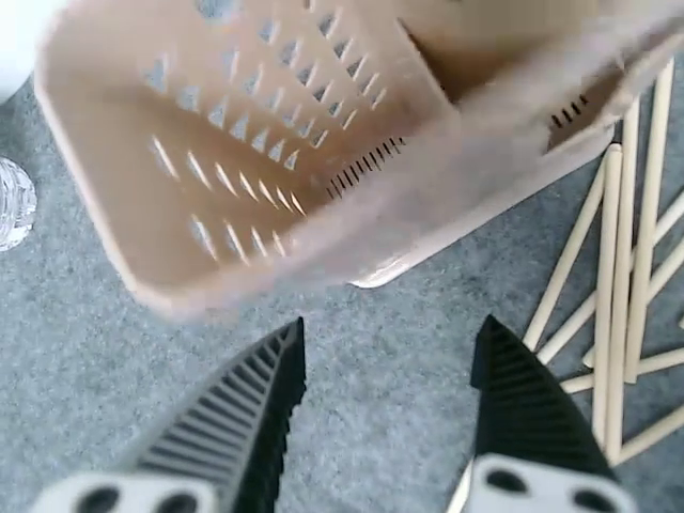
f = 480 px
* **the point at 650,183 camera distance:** 18.4 cm
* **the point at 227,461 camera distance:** 8.2 cm
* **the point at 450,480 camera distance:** 23.0 cm
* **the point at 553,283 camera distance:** 20.5 cm
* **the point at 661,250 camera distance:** 18.6 cm
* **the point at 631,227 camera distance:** 18.8 cm
